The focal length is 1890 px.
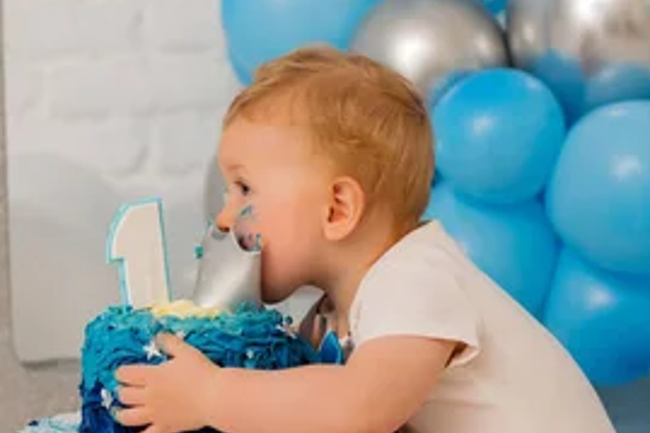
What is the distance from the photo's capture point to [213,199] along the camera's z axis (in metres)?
2.49

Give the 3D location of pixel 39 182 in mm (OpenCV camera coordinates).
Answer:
(-401, -48, 2646)

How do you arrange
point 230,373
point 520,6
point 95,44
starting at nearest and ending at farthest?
1. point 230,373
2. point 520,6
3. point 95,44

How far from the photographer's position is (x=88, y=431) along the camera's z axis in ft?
5.55

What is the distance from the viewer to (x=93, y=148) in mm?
3167

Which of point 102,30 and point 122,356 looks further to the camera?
point 102,30

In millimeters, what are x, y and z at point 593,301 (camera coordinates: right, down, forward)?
(327, 104, 2321)

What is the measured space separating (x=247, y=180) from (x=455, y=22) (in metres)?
0.65

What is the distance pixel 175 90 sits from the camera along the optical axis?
10.5ft

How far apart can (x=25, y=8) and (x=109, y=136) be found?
25cm

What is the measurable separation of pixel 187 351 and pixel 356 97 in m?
0.28

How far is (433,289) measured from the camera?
1644 mm

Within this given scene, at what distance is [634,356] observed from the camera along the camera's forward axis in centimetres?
235

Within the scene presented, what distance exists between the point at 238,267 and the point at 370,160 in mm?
154

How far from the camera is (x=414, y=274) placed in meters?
1.66

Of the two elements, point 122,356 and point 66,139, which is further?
point 66,139

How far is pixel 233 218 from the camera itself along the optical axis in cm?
173

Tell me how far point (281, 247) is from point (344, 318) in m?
0.10

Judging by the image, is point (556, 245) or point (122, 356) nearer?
point (122, 356)

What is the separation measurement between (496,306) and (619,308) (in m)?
0.63

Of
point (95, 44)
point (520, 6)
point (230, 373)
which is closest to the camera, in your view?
point (230, 373)

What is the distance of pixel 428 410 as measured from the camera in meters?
1.72

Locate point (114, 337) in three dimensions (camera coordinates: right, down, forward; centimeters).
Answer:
(-18, 11, 164)
